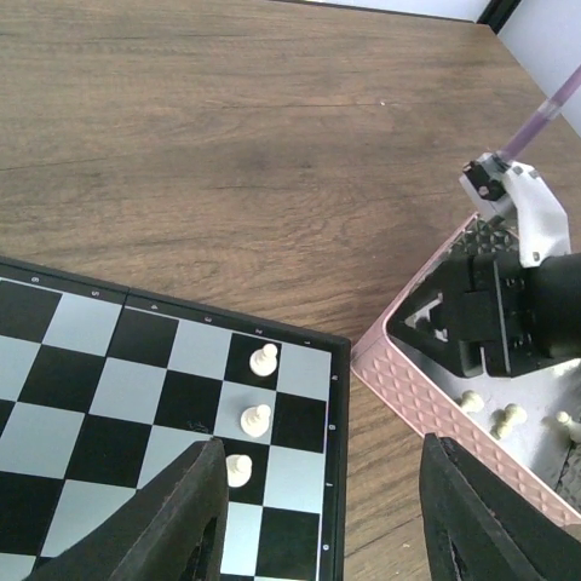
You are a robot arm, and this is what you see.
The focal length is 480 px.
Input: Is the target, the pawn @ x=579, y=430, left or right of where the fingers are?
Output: Right
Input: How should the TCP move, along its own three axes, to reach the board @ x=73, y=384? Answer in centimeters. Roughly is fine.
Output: Left 13 centimetres / down 7 centimetres / forward 13 centimetres
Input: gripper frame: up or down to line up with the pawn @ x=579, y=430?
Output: Down
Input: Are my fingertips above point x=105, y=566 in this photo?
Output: Yes
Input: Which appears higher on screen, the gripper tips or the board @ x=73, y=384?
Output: The board @ x=73, y=384
